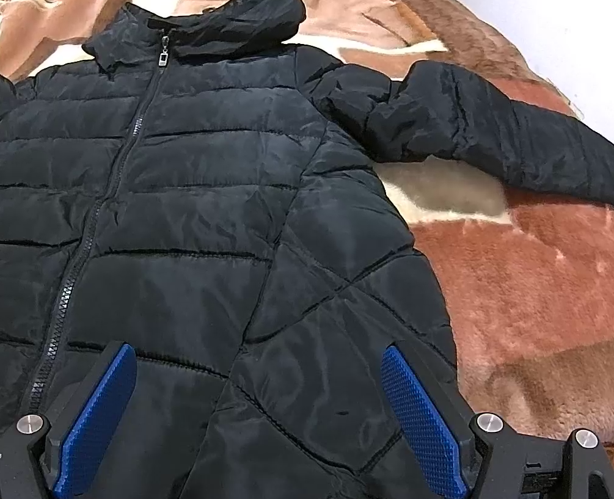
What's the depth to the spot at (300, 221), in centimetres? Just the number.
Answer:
27.4
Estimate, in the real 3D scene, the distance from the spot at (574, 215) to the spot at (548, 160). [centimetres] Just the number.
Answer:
6.7
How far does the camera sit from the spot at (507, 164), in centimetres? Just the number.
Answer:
34.1
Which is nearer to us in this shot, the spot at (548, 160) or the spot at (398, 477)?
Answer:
spot at (398, 477)
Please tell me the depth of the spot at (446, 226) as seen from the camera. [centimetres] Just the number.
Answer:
33.8
